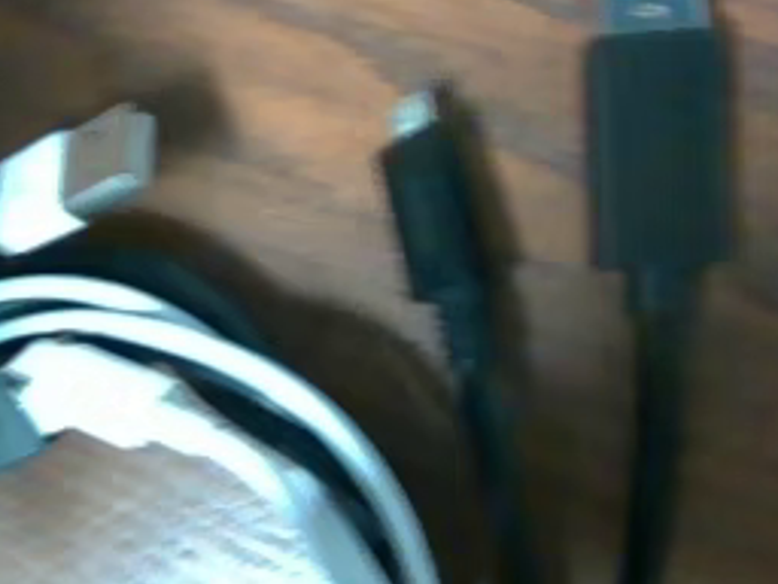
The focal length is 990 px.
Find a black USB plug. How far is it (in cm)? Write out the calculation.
Location: (660, 56)
Opposite edges: (588, 120), (731, 115)
Apparent span = √((731 - 588)² + (120 - 115)²) = 143 px
Real span ≈ 1.6 cm
Depth = focal length × real span / apparent span = 990 × 1.6 / 143 = 11.1 cm
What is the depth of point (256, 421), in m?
0.132
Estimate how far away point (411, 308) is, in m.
0.132
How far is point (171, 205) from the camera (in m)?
0.145
